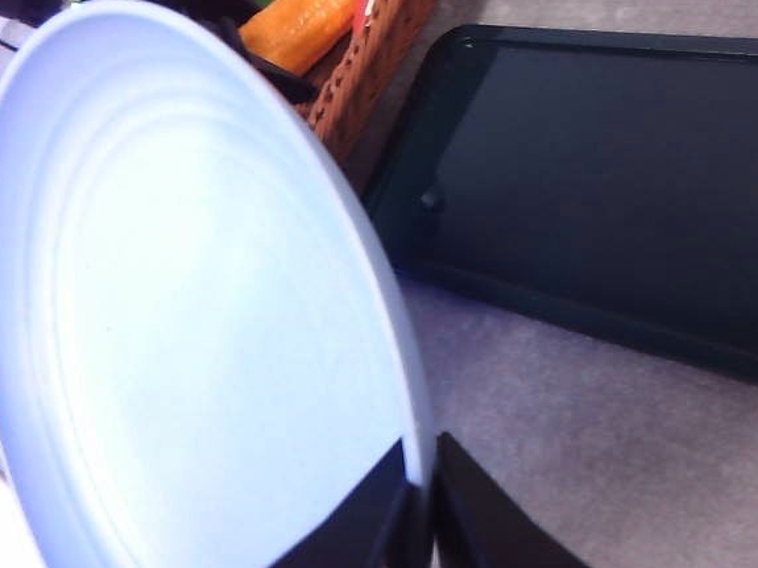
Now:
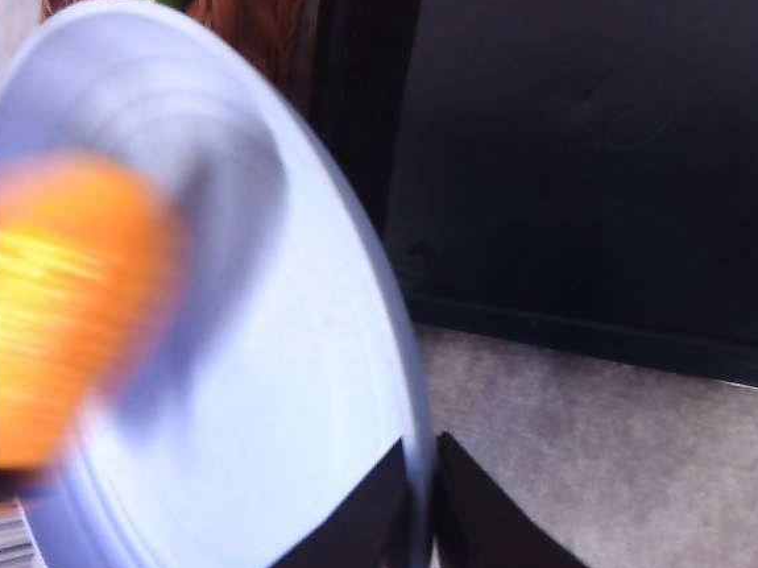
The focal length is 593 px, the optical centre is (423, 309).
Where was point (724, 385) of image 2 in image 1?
[649, 355]
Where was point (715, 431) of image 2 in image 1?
[637, 382]
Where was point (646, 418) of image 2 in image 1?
[595, 370]
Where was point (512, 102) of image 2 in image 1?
[553, 160]
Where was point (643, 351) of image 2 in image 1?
[605, 325]
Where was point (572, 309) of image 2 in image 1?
[563, 293]
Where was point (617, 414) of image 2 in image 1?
[576, 365]
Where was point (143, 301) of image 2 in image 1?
hidden
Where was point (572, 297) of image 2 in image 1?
[565, 286]
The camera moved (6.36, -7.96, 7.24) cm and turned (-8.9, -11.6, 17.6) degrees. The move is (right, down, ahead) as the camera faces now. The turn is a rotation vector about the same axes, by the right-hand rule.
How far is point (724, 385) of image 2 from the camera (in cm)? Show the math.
Same point in image 1: (649, 355)
Lens distortion: small
Corrected for the turn = (649, 355) rotated by (8.9, 11.6, -17.6) degrees = (791, 165)
Shift in y = 165 - 385 = -220 px
Pixels from centre = 165 - 309 = -144 px
Depth = (focal length * move down - pixels from centre * move ahead) / shift = (593 * (-7.96) - (-144) * 7.24) / (-220) = (-4720.28 - (-1042.56)) / (-220) = -3677.72 / (-220) = 16.7 cm
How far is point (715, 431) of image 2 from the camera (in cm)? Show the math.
Same point in image 1: (637, 382)
Lens distortion: small
Corrected for the turn = (637, 382) rotated by (8.9, 11.6, -17.6) degrees = (784, 198)
Shift in y = 198 - 431 = -233 px
Pixels from centre = 198 - 309 = -111 px
Depth = (focal length * move down - pixels from centre * move ahead) / shift = (593 * (-7.96) - (-111) * 7.24) / (-233) = (-4720.28 - (-803.64)) / (-233) = -3916.64 / (-233) = 16.8 cm
